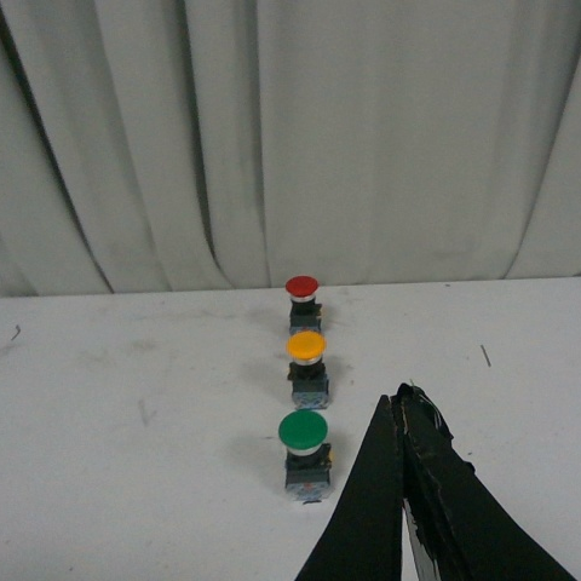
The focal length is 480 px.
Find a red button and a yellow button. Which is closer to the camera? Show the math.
Red button: at (300, 287), depth ~ 54.8 cm
Yellow button: at (308, 344), depth ~ 45.4 cm
Depths: 45.4 < 54.8
Closer to the camera: yellow button
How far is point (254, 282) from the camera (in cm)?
67.5
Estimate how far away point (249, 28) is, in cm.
47.2
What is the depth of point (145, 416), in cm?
48.7
